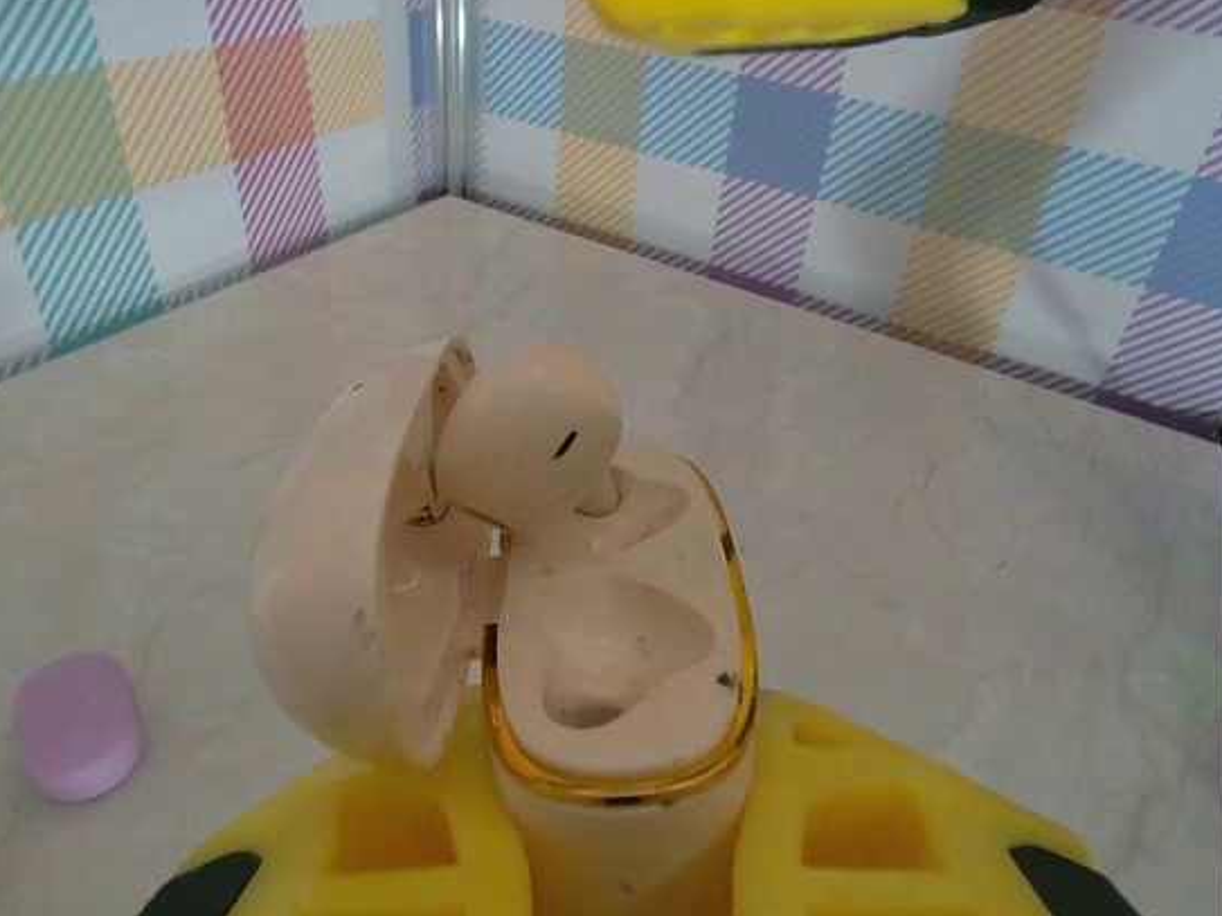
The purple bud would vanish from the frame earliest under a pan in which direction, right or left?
right
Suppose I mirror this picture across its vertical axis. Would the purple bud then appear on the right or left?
right
